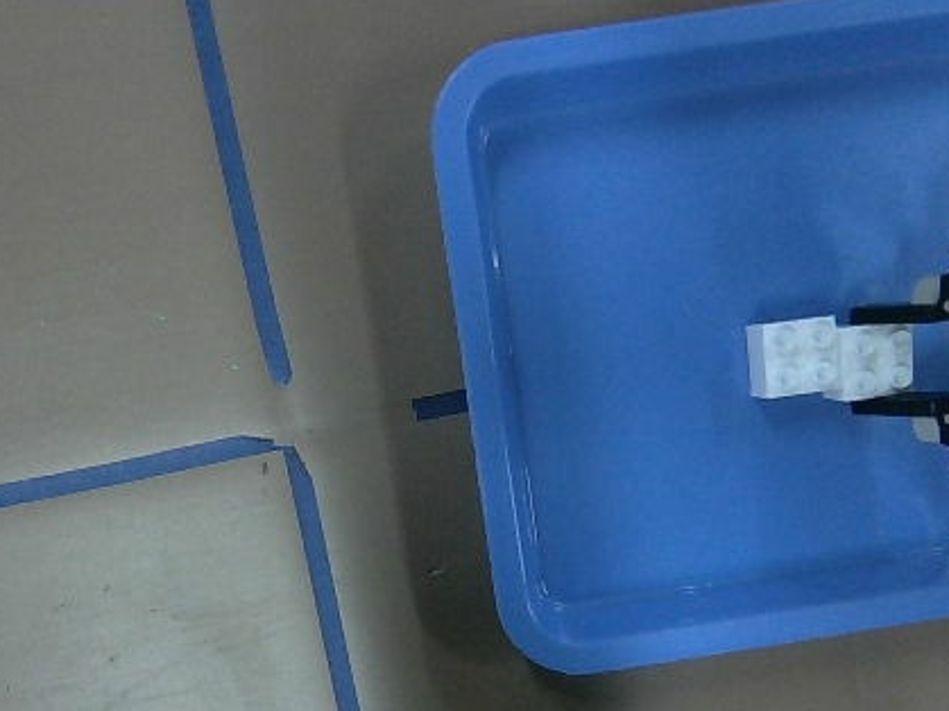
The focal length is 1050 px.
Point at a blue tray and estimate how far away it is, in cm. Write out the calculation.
Location: (669, 182)
Edge pixels: (763, 5), (851, 630)
Size in pixels = sqrt((851 - 763)**2 + (630 - 5)**2) = 631 px
Physical size ~ 26.6 cm
Distance from the camera = focal length * physical size / size in pixels = 1050 * 26.6 / 631 = 44.3 cm
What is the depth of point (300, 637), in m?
0.48
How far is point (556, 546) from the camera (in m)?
0.48
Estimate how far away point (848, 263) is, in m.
0.47
